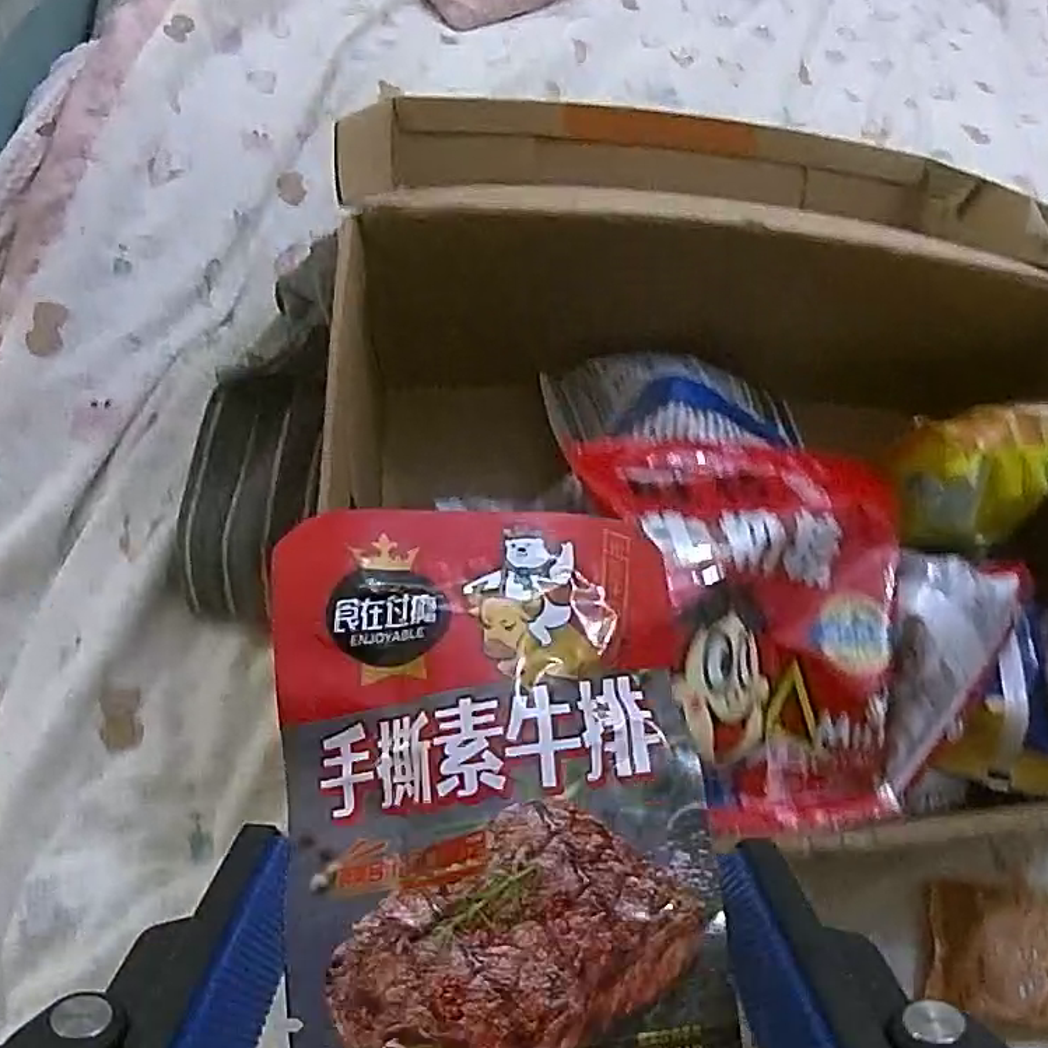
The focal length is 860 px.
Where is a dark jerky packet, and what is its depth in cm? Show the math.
Position in the image: (503, 918)
Endpoints: (291, 841), (706, 815)
Span in pixels = √((706 − 291)² + (841 − 815)²) = 416 px
Real span ≈ 5.6 cm
Distance = focal length × real span ÷ span in pixels = 860 × 5.6 ÷ 416 = 11.6 cm
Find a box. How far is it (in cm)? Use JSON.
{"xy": [511, 242], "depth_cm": 24.6}
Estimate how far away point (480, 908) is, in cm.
10.7
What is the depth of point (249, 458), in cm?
31.3
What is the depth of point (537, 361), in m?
0.312
